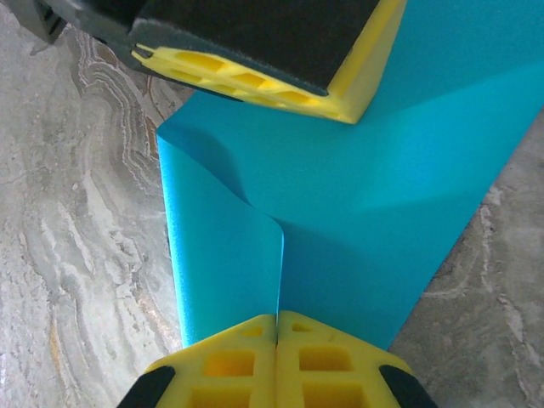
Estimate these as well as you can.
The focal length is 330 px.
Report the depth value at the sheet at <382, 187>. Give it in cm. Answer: 9.6 centimeters or so.
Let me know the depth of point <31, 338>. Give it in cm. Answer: 12.1 centimeters, roughly.
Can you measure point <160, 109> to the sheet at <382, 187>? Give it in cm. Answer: Around 8.6 centimeters, point to point.
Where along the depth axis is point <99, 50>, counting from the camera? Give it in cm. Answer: Its depth is about 14.0 centimeters.
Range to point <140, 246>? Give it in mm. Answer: 117 millimeters, roughly.
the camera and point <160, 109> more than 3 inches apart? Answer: Yes
